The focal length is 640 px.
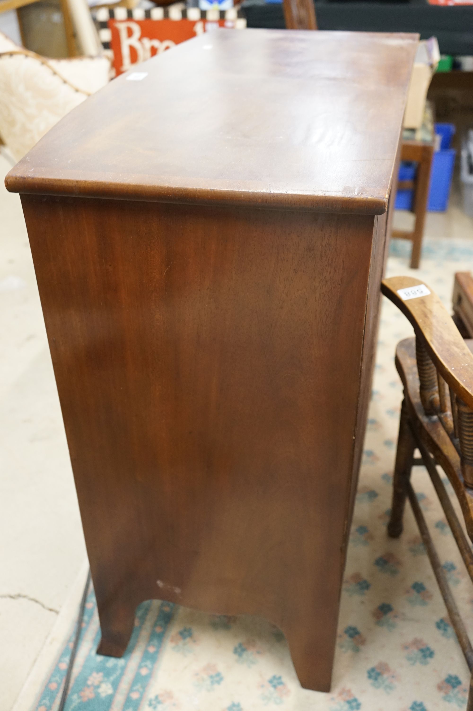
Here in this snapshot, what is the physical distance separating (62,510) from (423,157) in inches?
73.0

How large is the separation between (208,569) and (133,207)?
2.20ft

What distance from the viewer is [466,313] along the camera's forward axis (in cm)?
137

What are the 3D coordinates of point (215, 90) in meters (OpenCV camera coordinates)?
(-0.04, -0.48, 1.16)

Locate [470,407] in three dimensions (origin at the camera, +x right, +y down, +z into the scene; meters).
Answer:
(0.32, 0.07, 0.88)

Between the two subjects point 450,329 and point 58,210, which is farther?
point 450,329

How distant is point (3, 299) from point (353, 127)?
191 centimetres

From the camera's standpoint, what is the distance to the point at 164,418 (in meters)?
0.99

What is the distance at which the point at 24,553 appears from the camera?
1.53 m

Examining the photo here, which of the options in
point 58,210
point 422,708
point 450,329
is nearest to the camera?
point 58,210

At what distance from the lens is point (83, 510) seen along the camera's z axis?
1.12 meters

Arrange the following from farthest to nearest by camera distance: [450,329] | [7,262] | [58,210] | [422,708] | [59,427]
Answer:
[7,262]
[59,427]
[422,708]
[450,329]
[58,210]

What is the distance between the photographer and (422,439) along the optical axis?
1.22 meters

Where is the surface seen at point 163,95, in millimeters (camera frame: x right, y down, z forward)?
(-130, -465, 1136)

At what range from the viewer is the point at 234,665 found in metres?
1.28

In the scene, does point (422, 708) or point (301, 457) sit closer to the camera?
point (301, 457)

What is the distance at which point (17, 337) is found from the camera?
2.31m

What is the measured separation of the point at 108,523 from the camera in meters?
1.12

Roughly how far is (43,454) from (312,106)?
1.23 m

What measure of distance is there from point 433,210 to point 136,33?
1.65 metres

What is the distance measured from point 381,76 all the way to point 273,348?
0.71 metres

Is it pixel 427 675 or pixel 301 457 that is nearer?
pixel 301 457

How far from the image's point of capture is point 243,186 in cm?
76
